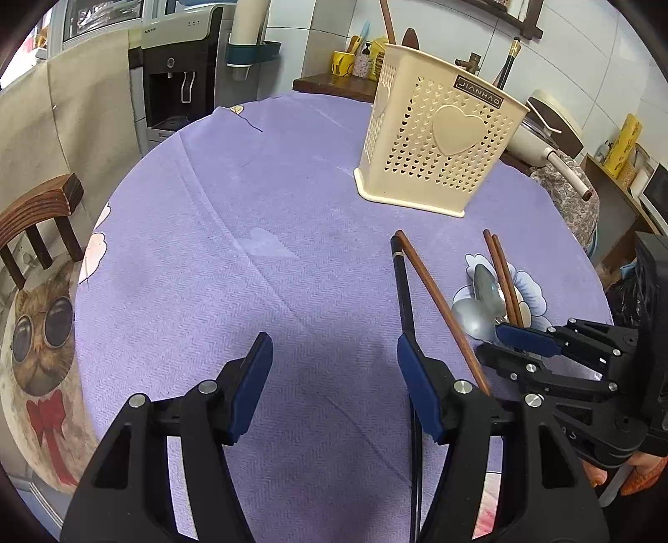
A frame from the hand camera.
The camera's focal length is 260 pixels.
distance camera to the point at (377, 212) (cm): 24.4
additional distance the point at (247, 204) beyond the point at (183, 298) (cm): 6.6
depth reading for the point at (452, 179) (cm): 23.7
direct distance the point at (377, 212)–the point at (183, 298) (cm): 18.7
measured depth of the point at (275, 292) (cm): 16.7
the point at (452, 179) to the point at (238, 253) dist (cm): 21.8
